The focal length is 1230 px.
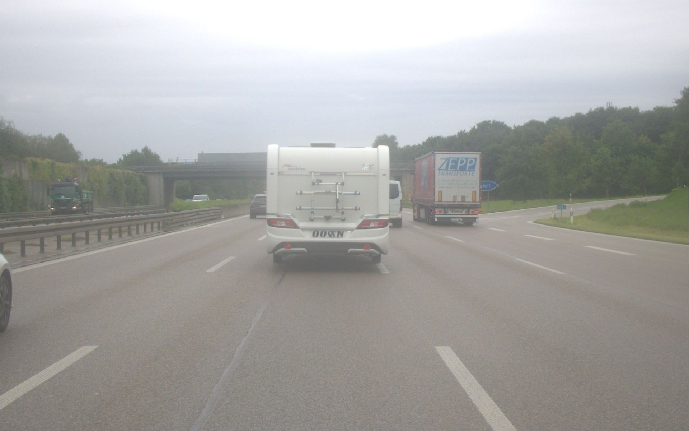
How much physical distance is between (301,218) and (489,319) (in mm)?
8264

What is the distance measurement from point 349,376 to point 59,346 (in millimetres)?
3366

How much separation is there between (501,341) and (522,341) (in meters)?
0.25

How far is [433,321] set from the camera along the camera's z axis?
14877 millimetres

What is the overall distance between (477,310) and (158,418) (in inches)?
345

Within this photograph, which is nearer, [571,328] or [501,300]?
[571,328]

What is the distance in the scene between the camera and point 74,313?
50.7 ft

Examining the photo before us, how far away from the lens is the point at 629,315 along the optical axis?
52.1 feet

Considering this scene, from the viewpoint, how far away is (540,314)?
52.1 feet

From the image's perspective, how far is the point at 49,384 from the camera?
384 inches

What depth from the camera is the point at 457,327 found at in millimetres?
14287

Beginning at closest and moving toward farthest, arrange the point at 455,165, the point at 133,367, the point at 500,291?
the point at 133,367 → the point at 500,291 → the point at 455,165

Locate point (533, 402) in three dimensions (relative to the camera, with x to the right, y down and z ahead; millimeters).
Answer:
(1417, 1414, 9137)

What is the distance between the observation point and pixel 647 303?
17.7 meters

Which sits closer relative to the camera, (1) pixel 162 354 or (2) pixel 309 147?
(1) pixel 162 354

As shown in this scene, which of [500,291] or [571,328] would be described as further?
[500,291]

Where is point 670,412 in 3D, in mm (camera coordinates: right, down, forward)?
(2364, 1442, 8868)

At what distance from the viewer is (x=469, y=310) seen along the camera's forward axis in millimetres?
16617

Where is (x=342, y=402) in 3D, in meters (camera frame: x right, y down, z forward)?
(0.00, 1.41, 9.08)

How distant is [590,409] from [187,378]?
335cm

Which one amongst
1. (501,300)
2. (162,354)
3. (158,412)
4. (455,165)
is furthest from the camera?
(455,165)

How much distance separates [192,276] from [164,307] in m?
6.11

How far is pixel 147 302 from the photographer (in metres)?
16.9
